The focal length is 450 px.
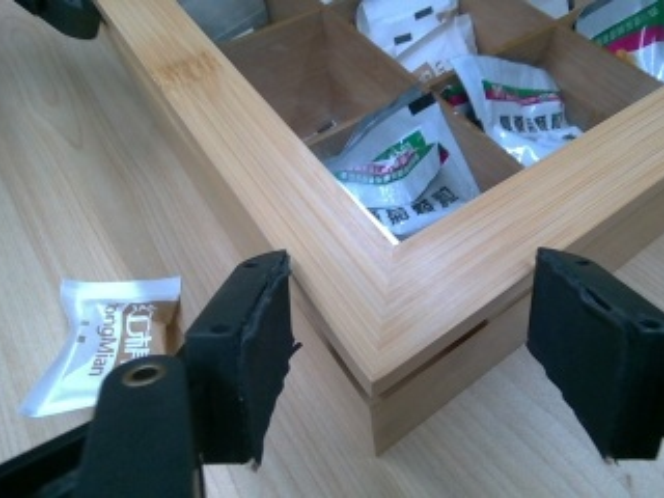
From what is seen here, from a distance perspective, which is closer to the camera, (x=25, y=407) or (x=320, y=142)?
(x=320, y=142)

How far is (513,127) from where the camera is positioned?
0.164m

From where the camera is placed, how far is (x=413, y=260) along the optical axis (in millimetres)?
95

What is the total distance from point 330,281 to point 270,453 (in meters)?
0.105

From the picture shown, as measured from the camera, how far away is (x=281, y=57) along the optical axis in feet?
0.658

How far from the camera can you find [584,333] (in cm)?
7.4

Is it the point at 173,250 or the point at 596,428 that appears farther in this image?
the point at 173,250

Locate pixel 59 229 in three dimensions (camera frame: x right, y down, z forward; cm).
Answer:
(-13.7, -1.0, 24.1)

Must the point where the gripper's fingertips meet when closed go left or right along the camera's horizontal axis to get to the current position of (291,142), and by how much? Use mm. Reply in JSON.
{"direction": "left", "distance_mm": 30}

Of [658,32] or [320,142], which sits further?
[658,32]

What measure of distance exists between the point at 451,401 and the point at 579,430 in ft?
0.160

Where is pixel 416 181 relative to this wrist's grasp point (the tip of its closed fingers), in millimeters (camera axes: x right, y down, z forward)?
(9, -29, 37)

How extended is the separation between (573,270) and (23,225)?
261mm

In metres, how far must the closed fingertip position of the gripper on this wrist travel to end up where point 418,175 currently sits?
0.050

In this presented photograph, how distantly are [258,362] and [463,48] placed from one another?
0.190 meters

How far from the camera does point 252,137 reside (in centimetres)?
12.7

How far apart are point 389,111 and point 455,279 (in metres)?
0.083

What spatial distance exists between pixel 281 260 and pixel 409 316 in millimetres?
28

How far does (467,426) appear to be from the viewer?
167 mm

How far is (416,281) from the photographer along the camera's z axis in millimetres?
92

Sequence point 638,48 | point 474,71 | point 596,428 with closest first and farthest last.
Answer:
point 596,428 → point 474,71 → point 638,48

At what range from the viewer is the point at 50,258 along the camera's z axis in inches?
9.09

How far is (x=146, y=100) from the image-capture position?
11.48 inches

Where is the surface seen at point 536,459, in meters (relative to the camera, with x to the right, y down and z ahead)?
(0.075, 0.077, 0.158)

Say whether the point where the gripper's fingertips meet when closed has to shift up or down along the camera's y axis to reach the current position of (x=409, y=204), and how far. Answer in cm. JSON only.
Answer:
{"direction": "up", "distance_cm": 2.1}

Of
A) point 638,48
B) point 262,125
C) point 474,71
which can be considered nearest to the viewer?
point 262,125

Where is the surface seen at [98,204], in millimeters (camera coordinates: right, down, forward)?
(-122, -23, 247)
